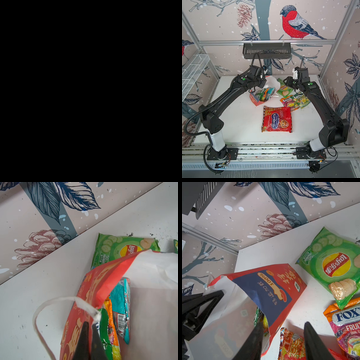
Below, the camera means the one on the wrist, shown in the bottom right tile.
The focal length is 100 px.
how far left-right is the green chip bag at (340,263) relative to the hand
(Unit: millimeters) It's 172 millimeters to the right.
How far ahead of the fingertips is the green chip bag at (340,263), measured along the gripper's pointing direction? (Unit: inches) 8.2 inches ahead.
